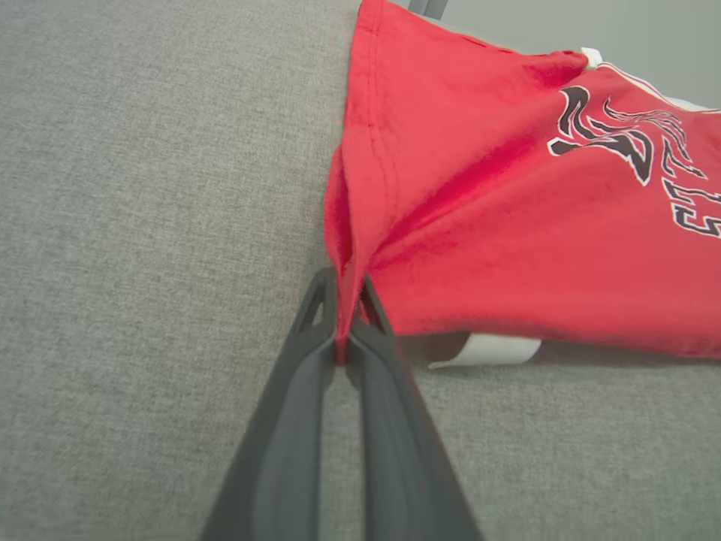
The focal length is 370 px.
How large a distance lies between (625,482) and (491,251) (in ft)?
0.33

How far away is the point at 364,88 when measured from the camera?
0.21m

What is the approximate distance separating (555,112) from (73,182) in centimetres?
26.4

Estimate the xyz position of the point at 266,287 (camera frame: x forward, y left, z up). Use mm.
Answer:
(134, 35, -6)

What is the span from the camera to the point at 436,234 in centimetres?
15.9

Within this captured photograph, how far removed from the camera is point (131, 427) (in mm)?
104

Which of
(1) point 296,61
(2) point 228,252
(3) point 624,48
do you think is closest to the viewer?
(2) point 228,252

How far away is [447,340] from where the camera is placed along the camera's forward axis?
140 mm

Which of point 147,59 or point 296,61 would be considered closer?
point 147,59

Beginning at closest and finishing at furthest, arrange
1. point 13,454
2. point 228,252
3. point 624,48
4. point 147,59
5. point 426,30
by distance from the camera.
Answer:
point 13,454 → point 228,252 → point 147,59 → point 426,30 → point 624,48

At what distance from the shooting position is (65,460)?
0.10 meters

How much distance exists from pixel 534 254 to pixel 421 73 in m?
0.14

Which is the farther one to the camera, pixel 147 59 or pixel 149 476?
pixel 147 59

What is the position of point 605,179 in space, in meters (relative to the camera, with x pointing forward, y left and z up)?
(0.211, -0.137, 0.051)

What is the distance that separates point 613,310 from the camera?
0.16 meters

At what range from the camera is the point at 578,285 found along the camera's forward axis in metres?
0.17

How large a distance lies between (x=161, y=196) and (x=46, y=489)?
102 mm

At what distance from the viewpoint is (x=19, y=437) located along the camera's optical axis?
0.09 metres

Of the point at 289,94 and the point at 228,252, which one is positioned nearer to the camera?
the point at 228,252

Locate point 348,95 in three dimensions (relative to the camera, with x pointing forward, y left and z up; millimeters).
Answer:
(206, 7, 101)

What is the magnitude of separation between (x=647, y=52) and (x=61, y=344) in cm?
104.0

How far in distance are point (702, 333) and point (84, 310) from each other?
0.25 metres

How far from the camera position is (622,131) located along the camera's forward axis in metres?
0.24
